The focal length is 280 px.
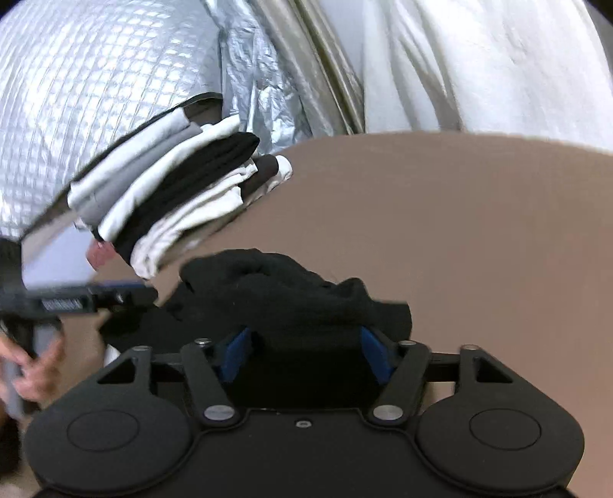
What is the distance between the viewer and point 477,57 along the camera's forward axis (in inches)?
17.45

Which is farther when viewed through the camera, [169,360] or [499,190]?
[499,190]

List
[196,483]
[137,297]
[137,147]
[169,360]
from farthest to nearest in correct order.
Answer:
[137,147] > [137,297] > [169,360] > [196,483]

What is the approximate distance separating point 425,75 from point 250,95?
74.0 centimetres

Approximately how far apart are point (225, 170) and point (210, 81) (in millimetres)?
694

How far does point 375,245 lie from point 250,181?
30.7 centimetres

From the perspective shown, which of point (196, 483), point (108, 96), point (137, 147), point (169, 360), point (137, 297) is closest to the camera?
point (196, 483)

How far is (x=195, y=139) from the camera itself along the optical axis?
452mm

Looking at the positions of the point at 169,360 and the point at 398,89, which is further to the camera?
the point at 398,89

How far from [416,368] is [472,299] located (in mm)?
182

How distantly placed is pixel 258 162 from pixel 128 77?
747 mm

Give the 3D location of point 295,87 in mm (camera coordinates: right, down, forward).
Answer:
(-27, -768, 1058)

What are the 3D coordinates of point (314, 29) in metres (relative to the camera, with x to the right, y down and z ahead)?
(0.057, -1.061, 0.946)

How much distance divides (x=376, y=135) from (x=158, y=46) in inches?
34.77

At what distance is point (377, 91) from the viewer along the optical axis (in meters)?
0.784

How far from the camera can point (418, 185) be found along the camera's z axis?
403 millimetres

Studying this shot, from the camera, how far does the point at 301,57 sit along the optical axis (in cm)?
97.8

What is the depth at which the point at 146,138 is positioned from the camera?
1.364ft

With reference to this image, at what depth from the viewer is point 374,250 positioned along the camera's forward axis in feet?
1.068

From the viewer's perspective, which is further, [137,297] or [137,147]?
[137,147]

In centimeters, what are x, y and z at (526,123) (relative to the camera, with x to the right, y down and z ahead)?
(53.2, -33.5, 44.7)

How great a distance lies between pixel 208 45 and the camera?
2.766 ft

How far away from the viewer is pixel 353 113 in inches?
44.52
